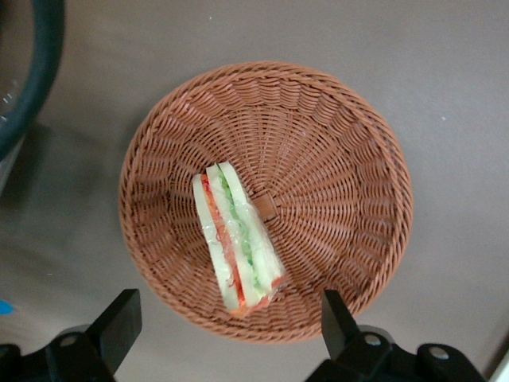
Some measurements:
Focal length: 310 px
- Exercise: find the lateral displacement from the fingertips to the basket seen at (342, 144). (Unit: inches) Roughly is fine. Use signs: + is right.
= 4
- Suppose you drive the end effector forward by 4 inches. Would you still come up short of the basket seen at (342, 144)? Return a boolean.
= true
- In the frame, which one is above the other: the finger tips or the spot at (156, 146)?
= the spot at (156, 146)
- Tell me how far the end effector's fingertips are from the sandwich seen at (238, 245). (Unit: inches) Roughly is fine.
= 4
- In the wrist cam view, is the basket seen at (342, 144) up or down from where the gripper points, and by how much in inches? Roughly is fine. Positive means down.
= -3
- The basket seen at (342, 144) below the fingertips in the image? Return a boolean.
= false
